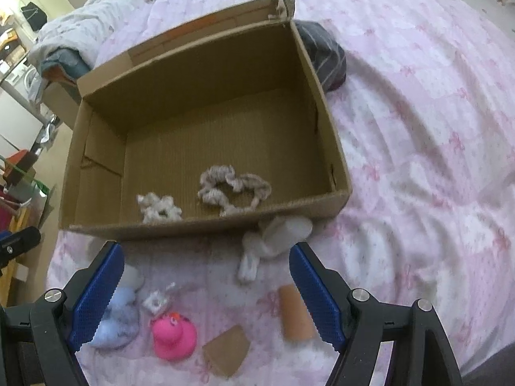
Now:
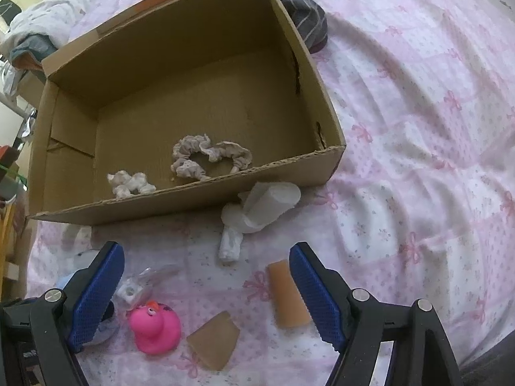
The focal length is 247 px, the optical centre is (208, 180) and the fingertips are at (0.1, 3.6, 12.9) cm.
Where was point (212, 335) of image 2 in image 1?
[224, 345]
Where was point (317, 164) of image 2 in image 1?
[328, 204]
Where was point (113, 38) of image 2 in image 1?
[146, 68]
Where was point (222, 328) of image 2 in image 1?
[234, 339]
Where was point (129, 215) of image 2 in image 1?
[156, 234]
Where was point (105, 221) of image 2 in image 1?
[131, 238]
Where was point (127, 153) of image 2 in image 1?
[155, 176]
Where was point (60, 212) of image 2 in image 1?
[95, 228]
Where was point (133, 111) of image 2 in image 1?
[162, 137]
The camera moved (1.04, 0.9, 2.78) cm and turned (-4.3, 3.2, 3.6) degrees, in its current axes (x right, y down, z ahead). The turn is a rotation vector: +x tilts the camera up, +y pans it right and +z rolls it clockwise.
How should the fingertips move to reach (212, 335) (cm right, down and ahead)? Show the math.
Same point in image 1: (224, 345)
Lens distortion: too large to triangulate
Depth ≈ 16.2 cm
Right of the camera ≈ 0.3 cm
Down from the camera ≈ 11.9 cm
From the fingertips = (right, down, depth) - fingertips = (0.3, 11.9, 16.2) - (0.1, 3.6, 12.9) = (0.2, 8.3, 3.3) cm
Would closing now pinch that exact spot? no
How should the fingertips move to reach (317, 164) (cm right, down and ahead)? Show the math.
Same point in image 1: (328, 204)
Lens distortion: too large to triangulate
Depth ≈ 13.9 cm
Right of the camera ≈ 6.6 cm
Down from the camera ≈ -0.9 cm
From the fingertips = (right, down, depth) - fingertips = (6.6, -0.9, 13.9) - (0.1, 3.6, 12.9) = (6.5, -4.5, 1.0) cm
Would closing now pinch that exact spot? no
